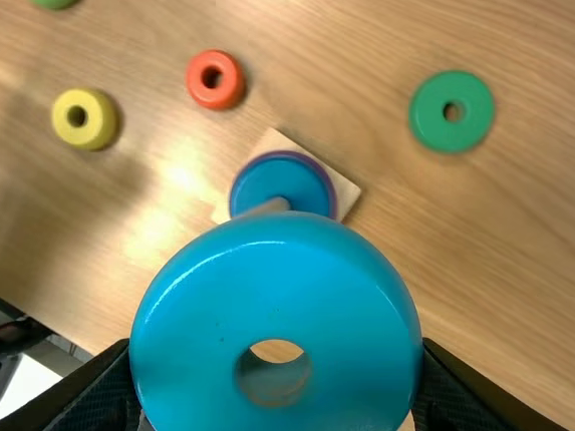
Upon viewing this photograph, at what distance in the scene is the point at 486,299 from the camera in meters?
0.312

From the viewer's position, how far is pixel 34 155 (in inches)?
12.72

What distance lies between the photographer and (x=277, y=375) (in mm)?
90

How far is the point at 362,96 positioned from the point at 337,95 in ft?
0.062

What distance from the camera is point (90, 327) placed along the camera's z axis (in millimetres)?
337

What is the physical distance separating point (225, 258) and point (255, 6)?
0.282 m

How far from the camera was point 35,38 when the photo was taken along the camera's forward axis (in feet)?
1.023

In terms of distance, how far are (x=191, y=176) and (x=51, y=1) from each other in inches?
6.77

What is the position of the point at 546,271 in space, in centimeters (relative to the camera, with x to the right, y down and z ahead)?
(20.1, 4.3, 30.6)

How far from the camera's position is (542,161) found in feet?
0.975

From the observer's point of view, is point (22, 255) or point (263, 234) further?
point (22, 255)

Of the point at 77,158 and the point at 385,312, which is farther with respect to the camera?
the point at 77,158

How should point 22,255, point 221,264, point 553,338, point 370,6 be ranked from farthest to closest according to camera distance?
point 22,255
point 553,338
point 370,6
point 221,264

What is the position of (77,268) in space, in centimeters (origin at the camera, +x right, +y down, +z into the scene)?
(-18.3, 4.6, 33.2)

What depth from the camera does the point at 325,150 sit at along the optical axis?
0.307 metres

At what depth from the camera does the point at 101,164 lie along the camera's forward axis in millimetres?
320

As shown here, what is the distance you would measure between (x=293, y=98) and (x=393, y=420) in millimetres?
261

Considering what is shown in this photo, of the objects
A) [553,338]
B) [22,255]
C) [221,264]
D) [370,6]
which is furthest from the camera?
[22,255]

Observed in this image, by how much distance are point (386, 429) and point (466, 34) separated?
0.297 m

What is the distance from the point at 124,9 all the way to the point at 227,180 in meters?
0.159

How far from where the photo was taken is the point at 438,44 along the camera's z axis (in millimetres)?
292

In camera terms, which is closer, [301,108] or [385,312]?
[385,312]

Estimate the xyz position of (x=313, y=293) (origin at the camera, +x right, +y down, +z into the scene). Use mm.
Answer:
(5, 15, 74)
